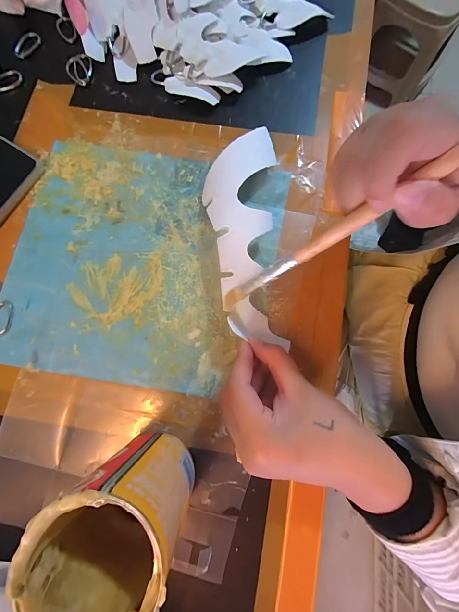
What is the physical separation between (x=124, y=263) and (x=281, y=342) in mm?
160

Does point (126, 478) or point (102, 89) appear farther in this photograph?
point (102, 89)

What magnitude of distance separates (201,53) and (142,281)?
243 mm

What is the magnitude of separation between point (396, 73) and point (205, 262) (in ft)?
4.059

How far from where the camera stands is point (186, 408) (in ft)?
0.812

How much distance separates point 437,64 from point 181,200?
1.349 m

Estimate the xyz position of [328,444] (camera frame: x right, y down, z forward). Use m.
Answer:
(0.063, 0.088, 0.189)

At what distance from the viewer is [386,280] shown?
13.96 inches

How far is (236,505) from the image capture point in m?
0.234

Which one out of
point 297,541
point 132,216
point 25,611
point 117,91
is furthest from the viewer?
point 117,91

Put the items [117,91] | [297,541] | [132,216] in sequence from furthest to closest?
[117,91] → [132,216] → [297,541]

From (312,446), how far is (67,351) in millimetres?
210

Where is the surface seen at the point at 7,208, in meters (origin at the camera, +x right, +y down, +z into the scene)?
(-0.215, -0.094, 0.286)

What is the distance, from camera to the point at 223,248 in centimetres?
24.9

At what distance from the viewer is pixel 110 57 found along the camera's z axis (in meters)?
0.320

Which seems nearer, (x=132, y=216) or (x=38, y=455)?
(x=38, y=455)

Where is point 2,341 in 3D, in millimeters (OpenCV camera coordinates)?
(-200, 31, 258)

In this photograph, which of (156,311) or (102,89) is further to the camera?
(102,89)

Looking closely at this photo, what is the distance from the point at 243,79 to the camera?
12.28 inches

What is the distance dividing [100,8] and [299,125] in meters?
0.240

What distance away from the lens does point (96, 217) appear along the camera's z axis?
28.1cm

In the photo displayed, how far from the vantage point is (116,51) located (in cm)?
31.9

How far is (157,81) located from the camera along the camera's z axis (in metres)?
0.312
